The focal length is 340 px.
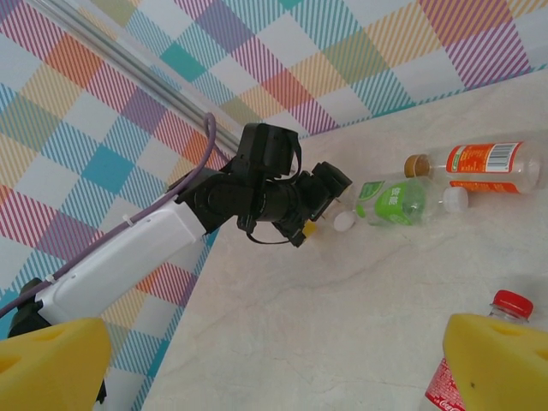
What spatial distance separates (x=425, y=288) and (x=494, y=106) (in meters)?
0.283

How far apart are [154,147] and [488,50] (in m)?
0.705

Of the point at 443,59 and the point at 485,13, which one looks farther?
the point at 443,59

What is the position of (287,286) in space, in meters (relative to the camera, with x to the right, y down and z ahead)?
(0.030, 0.140, 0.593)

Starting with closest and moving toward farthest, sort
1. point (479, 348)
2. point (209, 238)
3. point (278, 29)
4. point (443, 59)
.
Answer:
point (479, 348) < point (443, 59) < point (278, 29) < point (209, 238)

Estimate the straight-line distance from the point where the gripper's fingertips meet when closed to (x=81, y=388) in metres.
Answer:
0.050

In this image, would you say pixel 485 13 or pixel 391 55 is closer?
pixel 485 13

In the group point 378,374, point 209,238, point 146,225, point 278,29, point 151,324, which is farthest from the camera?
point 209,238

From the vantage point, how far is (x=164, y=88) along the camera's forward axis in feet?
2.740

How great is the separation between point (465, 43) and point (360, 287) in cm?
38.4

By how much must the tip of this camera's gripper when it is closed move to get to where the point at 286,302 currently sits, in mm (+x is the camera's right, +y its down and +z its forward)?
(27, 129, 482)

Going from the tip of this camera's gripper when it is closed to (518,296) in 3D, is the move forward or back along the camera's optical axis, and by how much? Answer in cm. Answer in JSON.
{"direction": "forward", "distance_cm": 21.7}

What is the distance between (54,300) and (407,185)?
0.432m

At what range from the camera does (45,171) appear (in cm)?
68.5

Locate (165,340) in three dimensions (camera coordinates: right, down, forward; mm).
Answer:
(-258, 331, 830)

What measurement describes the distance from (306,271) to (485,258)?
0.274 m

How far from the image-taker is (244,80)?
727 millimetres

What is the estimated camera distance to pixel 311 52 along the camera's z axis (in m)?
0.597

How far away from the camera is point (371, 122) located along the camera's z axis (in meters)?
0.655

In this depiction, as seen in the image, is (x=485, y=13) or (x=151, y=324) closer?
(x=485, y=13)

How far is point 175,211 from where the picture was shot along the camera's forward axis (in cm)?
37.0

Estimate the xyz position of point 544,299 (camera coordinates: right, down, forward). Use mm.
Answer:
(271, 92, 330)

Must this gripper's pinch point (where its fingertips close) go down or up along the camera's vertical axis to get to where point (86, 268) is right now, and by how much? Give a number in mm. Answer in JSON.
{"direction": "down", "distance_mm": 28}

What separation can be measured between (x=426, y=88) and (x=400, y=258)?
12.16 inches

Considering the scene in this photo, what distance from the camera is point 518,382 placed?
0.219 feet

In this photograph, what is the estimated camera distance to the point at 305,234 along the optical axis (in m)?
0.571

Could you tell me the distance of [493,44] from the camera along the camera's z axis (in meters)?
0.467
